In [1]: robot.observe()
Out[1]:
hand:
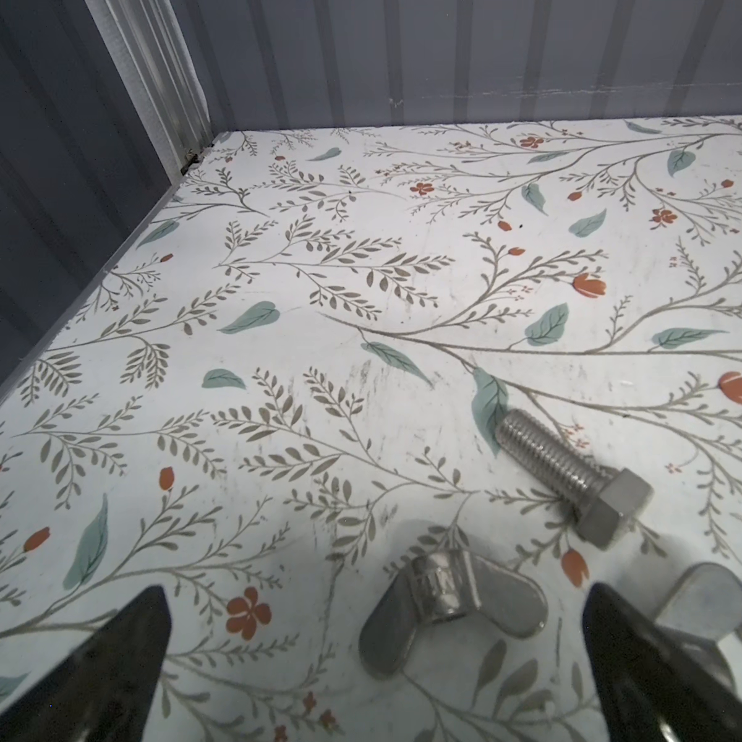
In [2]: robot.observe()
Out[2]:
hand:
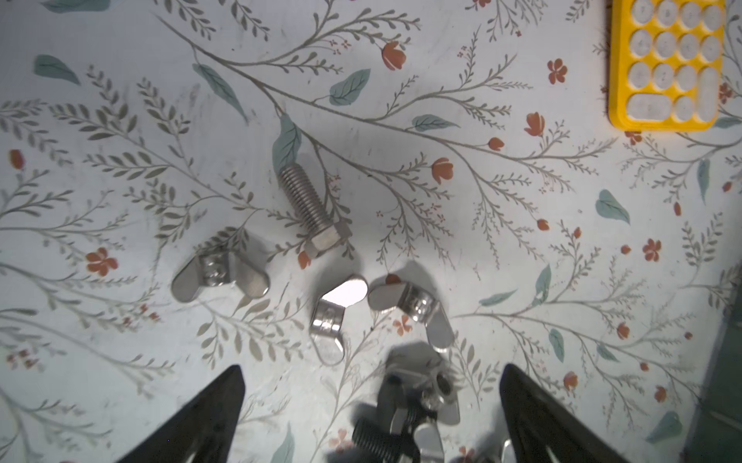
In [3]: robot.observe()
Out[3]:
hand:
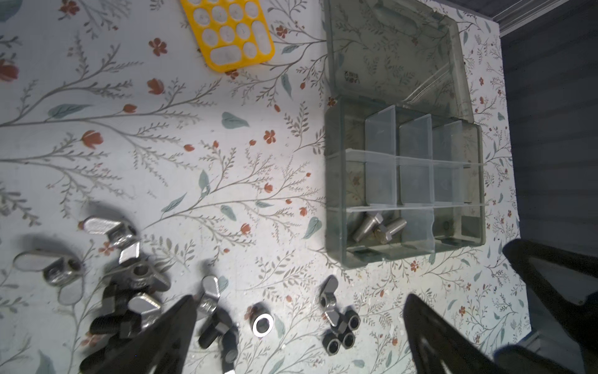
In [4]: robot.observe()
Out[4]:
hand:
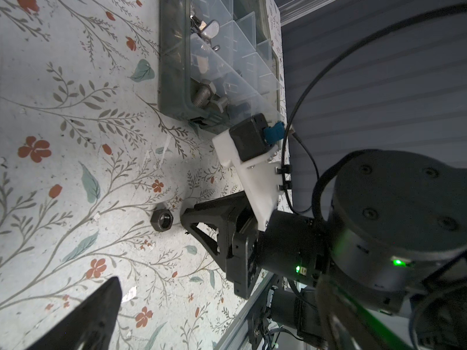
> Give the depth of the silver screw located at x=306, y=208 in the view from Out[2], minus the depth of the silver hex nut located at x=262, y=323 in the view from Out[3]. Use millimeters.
-100 mm
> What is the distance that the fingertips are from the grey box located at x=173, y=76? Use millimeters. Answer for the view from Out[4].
approximately 186 mm
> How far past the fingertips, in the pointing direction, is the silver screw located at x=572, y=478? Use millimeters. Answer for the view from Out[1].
approximately 48 mm
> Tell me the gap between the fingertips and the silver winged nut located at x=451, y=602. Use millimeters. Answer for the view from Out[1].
approximately 37 mm
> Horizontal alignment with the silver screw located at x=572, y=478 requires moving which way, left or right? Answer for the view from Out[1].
right
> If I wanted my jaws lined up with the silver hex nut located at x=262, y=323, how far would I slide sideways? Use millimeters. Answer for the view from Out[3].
41 mm left
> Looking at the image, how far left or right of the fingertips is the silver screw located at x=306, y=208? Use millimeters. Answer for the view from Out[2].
34 mm left
